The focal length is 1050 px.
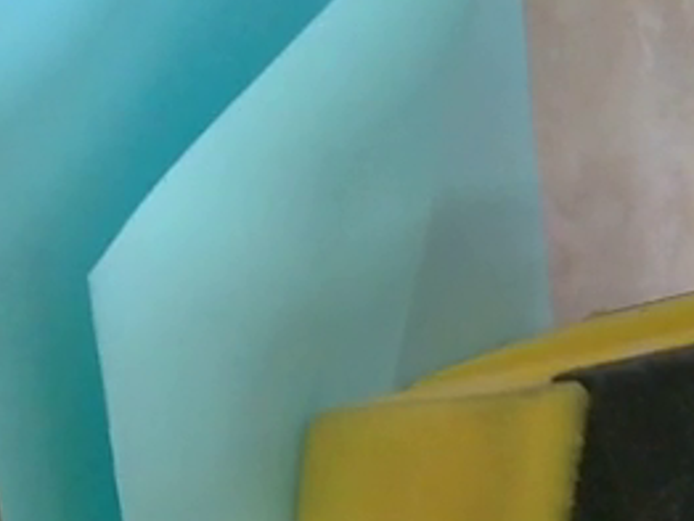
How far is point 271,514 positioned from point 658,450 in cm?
5.1

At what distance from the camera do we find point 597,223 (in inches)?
6.80

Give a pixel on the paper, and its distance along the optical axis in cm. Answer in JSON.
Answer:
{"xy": [207, 107], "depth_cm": 11.2}

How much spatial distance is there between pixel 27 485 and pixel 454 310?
0.07m

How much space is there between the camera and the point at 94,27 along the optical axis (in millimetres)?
103

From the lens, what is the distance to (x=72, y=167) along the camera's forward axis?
0.10 meters

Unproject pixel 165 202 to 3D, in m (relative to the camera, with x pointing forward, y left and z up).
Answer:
(0.106, 0.018, 0.006)

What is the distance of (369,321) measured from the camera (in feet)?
0.43

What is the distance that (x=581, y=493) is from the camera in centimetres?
8.4

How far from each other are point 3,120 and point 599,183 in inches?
4.19

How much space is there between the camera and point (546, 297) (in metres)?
0.16

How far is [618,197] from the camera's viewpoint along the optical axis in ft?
0.58

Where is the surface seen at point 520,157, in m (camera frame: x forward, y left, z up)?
(0.157, -0.025, 0.015)

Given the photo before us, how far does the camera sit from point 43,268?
9.8 cm

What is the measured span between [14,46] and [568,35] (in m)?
0.10
